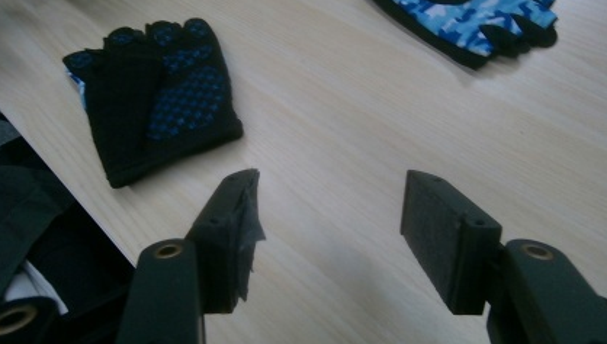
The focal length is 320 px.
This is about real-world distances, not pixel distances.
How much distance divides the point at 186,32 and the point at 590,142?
9.46 inches

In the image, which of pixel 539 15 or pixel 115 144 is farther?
pixel 539 15

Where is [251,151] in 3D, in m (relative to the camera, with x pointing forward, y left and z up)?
(0.167, 0.027, 0.011)

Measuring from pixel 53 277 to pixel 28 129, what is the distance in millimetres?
107

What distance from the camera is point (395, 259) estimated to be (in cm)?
13.7

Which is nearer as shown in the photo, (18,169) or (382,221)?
(382,221)

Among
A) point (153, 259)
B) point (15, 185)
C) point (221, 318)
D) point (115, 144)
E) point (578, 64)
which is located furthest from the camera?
point (15, 185)

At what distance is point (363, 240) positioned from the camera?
14.2 centimetres

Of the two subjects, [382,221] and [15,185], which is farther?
[15,185]

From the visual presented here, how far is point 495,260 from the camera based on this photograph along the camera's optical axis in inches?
2.74

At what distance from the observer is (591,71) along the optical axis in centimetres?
18.6

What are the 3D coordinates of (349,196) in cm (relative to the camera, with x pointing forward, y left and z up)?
(15.2, -2.2, -1.2)

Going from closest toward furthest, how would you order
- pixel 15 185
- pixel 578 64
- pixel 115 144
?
pixel 115 144 < pixel 578 64 < pixel 15 185

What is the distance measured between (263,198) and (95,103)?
0.354 ft

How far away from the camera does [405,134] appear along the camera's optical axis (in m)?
0.169

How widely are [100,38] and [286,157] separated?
165mm

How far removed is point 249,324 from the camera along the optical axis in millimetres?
127

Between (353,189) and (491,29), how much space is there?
133 millimetres

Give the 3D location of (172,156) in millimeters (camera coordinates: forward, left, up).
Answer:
(155, 65, 8)

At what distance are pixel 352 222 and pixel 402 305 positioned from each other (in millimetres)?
40

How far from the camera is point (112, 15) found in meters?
0.227

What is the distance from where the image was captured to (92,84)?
176 millimetres

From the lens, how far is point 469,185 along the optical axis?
6.03 inches
